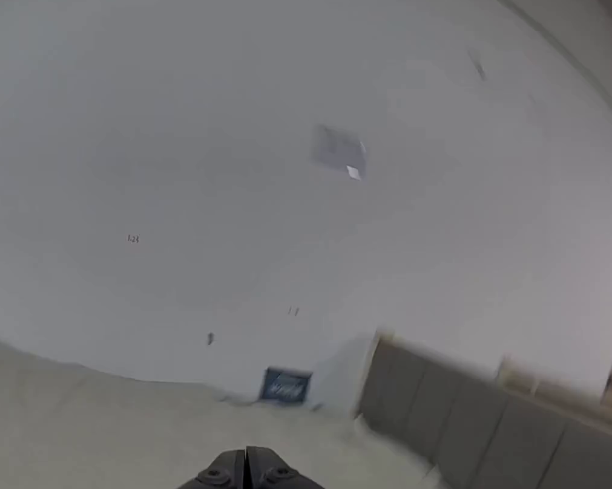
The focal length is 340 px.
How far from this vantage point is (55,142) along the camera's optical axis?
40.13 inches

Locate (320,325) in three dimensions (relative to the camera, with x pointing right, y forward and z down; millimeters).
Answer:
(58, 1257, 299)

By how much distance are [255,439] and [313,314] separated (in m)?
0.567

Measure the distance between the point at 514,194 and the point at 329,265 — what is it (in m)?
1.141

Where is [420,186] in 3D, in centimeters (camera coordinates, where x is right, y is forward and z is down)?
(49.4, 144.3, -25.8)

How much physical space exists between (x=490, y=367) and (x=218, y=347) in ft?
4.366

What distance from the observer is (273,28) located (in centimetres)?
130.7

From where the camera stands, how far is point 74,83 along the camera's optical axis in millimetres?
1052

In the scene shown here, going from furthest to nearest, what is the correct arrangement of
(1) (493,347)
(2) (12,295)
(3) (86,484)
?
(1) (493,347) > (2) (12,295) > (3) (86,484)

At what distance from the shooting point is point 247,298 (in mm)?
1184

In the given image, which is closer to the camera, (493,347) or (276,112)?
(276,112)

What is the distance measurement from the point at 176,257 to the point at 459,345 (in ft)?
4.176

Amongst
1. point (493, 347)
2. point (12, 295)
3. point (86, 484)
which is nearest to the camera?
point (86, 484)

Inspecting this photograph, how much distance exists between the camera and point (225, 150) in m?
1.207

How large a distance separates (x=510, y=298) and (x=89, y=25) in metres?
2.314

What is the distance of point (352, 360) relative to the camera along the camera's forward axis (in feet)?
4.216

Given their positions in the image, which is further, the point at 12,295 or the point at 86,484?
the point at 12,295

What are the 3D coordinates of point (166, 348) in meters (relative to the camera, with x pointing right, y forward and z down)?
(-0.480, 1.077, 0.353)

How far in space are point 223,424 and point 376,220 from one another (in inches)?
36.92

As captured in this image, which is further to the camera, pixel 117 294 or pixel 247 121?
pixel 247 121

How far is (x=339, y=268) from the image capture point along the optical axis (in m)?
1.299

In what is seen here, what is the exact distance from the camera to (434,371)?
0.861 metres

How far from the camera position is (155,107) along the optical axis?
1.142 meters
